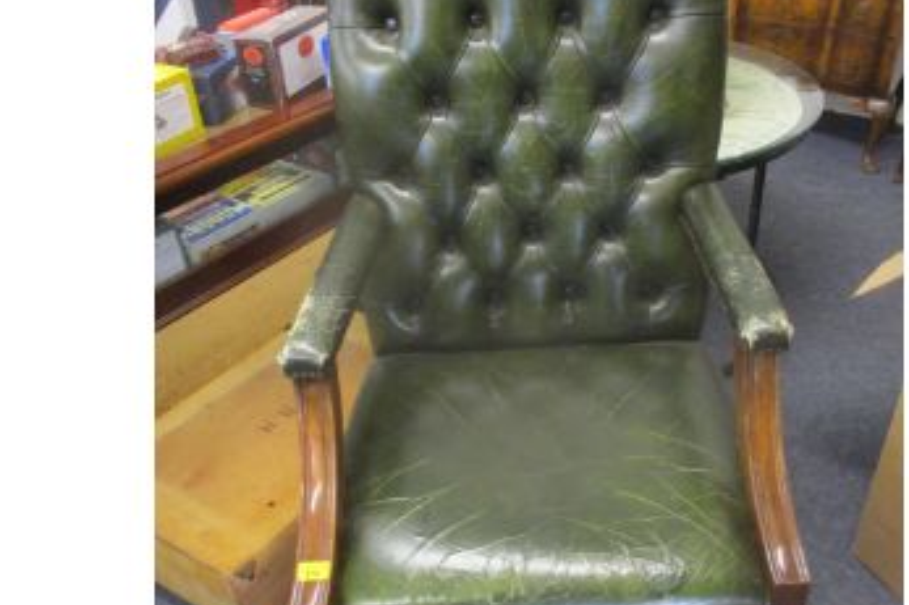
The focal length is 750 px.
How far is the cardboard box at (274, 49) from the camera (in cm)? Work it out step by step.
Edges: (280, 12), (280, 103)
True span ≈ 16.4 cm
Apparent span = 103 - 12 = 91 px
Distance = focal length × true span / apparent span = 750 × 16.4 / 91 = 135.2 cm
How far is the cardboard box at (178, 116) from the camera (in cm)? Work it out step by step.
Edges: (160, 62), (163, 157)
True span ≈ 15.3 cm
Apparent span = √((163 - 160)² + (157 - 62)²) = 95 px
Distance = focal length × true span / apparent span = 750 × 15.3 / 95 = 120.8 cm
